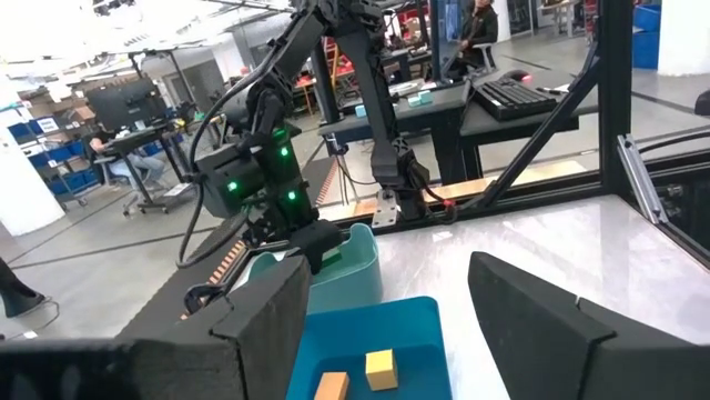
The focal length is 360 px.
What's the distance from my viewpoint to the point at (11, 213)? Measure in inches.
Approximately 177.3 inches.
What's the distance from my viewpoint to the point at (547, 97)? Measure in inches.
Approximately 37.5 inches.
What's the distance from my viewpoint to the point at (84, 220)? Measure in inches.
Approximately 196.2 inches.
What's the distance from my viewpoint to the point at (245, 137)? Measure in inches.
Approximately 16.6 inches.
